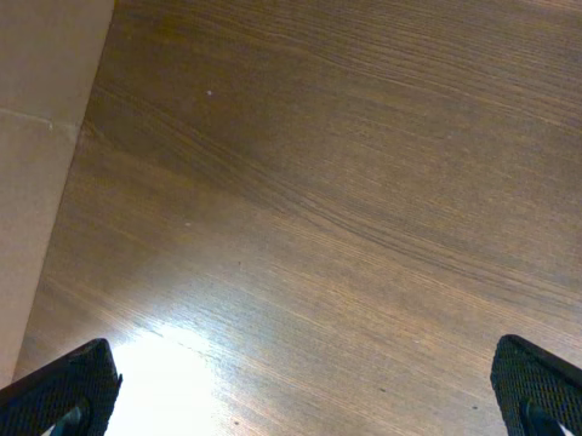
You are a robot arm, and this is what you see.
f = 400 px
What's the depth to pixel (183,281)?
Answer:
49.0 cm
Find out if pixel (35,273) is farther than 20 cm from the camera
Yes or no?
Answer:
yes
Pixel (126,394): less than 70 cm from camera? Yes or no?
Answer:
yes
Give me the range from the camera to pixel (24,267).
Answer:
54.4 cm
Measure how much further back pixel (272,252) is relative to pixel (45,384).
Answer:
37.9 cm
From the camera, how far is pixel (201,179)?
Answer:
47.8 cm
